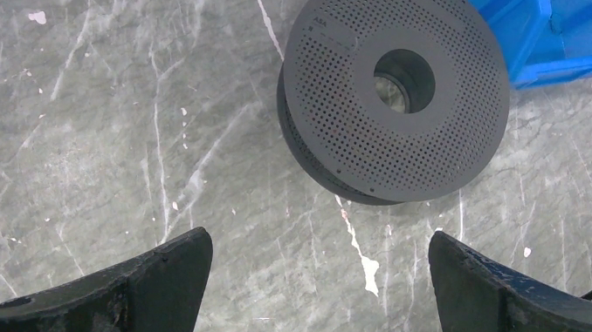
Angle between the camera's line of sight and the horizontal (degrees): 78
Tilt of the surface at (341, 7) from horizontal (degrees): 1
